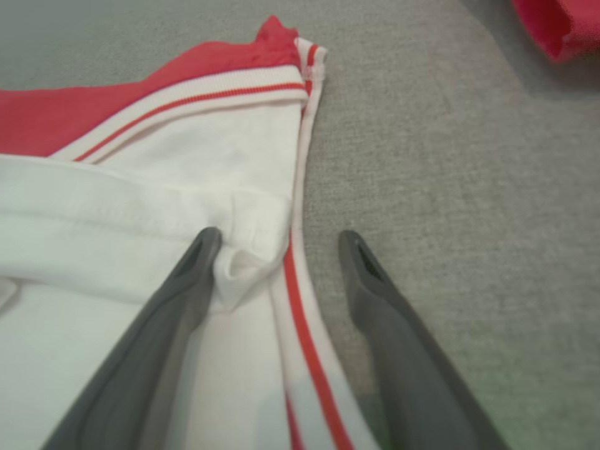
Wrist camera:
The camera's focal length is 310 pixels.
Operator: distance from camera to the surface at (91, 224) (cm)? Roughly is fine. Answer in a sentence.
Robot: In this image, the depth of the surface at (91, 224) is roughly 10 centimetres.
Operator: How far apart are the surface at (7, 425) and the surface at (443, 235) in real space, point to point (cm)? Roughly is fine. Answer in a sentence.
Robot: Taking depth into account, the surface at (7, 425) and the surface at (443, 235) are 14 centimetres apart.
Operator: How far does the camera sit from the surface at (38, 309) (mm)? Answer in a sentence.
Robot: From the viewpoint of this photo, the surface at (38, 309) is 99 millimetres away.
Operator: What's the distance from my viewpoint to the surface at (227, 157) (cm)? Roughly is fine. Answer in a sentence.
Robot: Looking through the camera, the surface at (227, 157) is about 11 centimetres away.
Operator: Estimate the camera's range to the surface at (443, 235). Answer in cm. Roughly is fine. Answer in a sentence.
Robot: The estimated depth of the surface at (443, 235) from the camera is 9 centimetres.
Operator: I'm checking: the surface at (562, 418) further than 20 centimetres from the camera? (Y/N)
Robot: N
